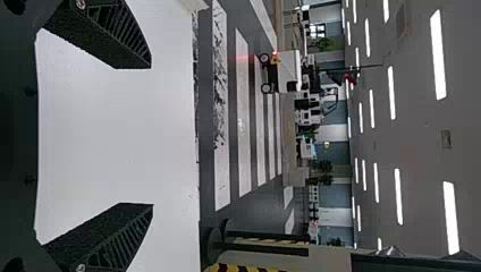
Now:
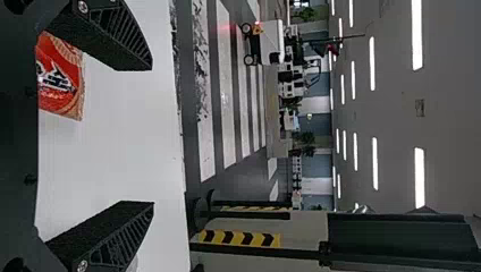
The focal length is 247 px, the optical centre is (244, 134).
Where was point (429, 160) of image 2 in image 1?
[460, 195]
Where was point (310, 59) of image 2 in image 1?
[327, 87]
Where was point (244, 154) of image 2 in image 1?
[260, 182]
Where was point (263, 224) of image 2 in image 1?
[279, 260]
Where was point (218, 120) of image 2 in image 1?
[234, 147]
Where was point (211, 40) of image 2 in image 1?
[230, 69]
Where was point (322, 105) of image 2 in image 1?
[340, 134]
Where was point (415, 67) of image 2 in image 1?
[439, 96]
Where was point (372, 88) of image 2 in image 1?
[393, 118]
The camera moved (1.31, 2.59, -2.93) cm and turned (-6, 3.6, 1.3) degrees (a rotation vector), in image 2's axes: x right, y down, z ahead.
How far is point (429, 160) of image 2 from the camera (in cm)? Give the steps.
In image 1: (460, 195)
Lens distortion: small
With the camera's turn undone = (460, 195) rotated by (6, -3.6, -1.3) degrees = (431, 161)
Disparity in x = 431 − 429 = 2 px, too small to triangulate
Depth by eye ≈ 331.2 cm
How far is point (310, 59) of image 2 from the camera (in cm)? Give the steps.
In image 1: (327, 87)
Lens distortion: small
With the camera's turn undone = (327, 87) rotated by (6, -3.6, -1.3) degrees = (311, 59)
Disparity in x = 311 − 310 = 1 px, too small to triangulate
Depth by eye ≈ 1159.1 cm
